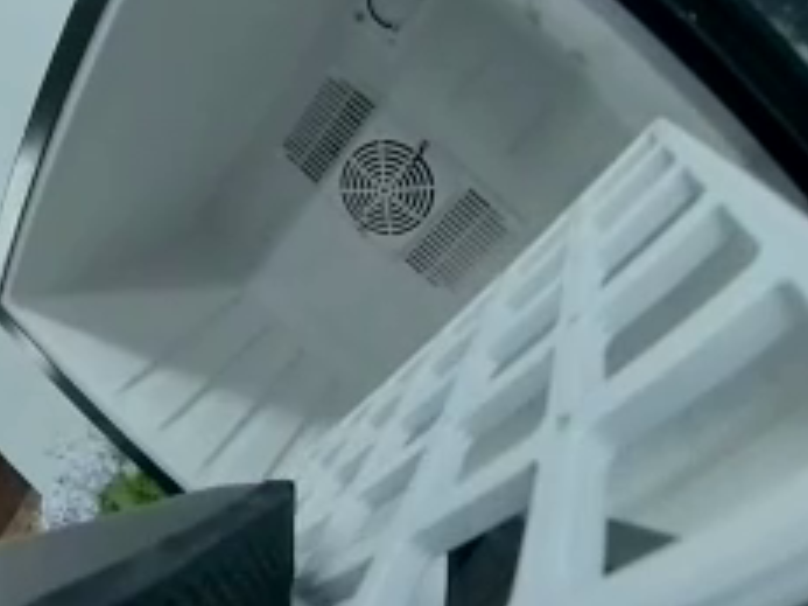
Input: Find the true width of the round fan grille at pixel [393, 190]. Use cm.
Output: 7.8 cm
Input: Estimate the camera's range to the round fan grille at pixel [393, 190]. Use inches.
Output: 16.8 in
